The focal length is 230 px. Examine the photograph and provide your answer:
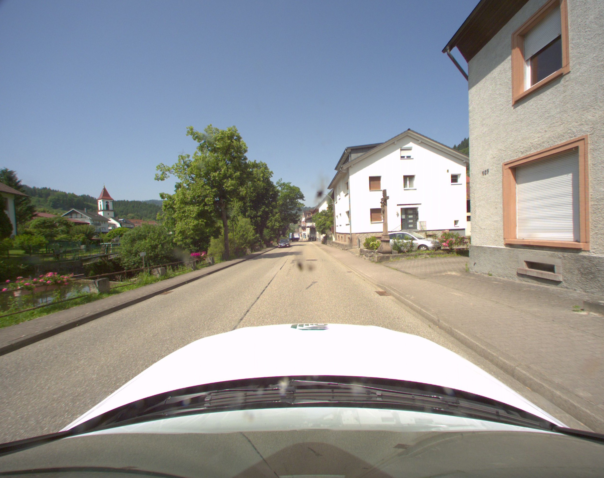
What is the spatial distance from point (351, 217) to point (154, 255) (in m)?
24.4

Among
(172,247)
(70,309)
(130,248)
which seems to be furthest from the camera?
(172,247)

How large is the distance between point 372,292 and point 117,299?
7.04 metres

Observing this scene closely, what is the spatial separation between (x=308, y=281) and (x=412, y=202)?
55.8ft

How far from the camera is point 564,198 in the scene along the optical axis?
5.02 meters

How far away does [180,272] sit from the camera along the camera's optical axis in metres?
11.4

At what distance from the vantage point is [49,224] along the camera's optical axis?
136ft

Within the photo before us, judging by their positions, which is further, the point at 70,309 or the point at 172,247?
the point at 172,247

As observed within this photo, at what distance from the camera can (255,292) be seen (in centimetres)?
648

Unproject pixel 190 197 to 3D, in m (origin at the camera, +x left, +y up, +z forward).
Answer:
(7.90, 2.70, 15.49)

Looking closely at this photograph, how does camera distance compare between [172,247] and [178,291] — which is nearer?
[178,291]

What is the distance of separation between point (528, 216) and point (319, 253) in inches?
678

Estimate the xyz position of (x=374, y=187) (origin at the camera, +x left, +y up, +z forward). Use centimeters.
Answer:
(-641, 470, 2134)

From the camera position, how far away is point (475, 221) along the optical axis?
7.34 meters

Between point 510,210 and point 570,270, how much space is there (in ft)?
6.55

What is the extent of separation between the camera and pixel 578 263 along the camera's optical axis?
462cm

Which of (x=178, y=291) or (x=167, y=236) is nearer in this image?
(x=178, y=291)

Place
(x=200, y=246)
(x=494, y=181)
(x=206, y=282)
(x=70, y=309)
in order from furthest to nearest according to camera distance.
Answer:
(x=200, y=246) → (x=206, y=282) → (x=494, y=181) → (x=70, y=309)

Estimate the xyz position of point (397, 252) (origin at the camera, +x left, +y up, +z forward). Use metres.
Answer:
(-5.15, -0.81, 12.70)

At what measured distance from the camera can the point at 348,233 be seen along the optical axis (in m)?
23.0

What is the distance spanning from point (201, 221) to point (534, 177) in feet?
52.0

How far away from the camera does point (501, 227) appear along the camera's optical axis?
6450 mm

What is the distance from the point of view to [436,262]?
10.3 metres
